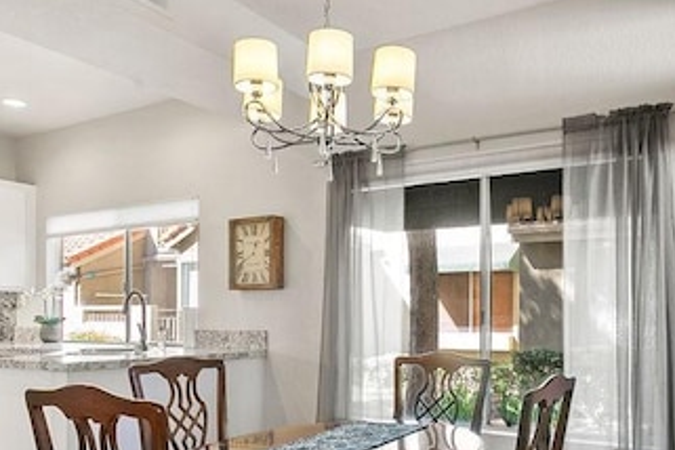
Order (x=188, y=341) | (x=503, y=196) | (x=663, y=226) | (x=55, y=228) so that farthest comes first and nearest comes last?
(x=55, y=228) → (x=188, y=341) → (x=503, y=196) → (x=663, y=226)

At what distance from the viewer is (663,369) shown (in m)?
2.82

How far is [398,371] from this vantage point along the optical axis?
2.89 meters

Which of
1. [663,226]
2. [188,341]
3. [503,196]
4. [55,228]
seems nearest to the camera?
[663,226]

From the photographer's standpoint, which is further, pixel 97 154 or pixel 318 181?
pixel 97 154

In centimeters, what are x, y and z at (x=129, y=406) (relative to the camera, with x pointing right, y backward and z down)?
(-43, -136, 38)

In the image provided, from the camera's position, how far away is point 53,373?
3.17 meters

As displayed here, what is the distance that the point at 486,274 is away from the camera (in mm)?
3606

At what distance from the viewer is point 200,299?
15.2 feet

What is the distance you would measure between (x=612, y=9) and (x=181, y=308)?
3.31 meters

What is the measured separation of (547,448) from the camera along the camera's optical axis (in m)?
1.78

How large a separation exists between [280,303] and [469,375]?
1.31 metres

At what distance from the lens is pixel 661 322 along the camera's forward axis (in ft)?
9.32

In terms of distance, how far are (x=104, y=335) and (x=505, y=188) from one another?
3.50 metres

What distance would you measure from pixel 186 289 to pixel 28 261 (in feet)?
5.71

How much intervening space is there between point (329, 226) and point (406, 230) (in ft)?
1.46

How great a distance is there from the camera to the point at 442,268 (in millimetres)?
3732

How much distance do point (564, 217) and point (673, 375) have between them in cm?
88

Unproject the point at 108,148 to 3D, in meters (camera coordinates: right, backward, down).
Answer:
(-1.76, -5.39, -0.57)

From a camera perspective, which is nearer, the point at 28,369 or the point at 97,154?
the point at 28,369

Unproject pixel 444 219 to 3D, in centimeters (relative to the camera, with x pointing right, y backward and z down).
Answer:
(60, -376, -2)

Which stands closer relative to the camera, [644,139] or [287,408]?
[644,139]

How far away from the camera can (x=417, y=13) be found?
3.64 m
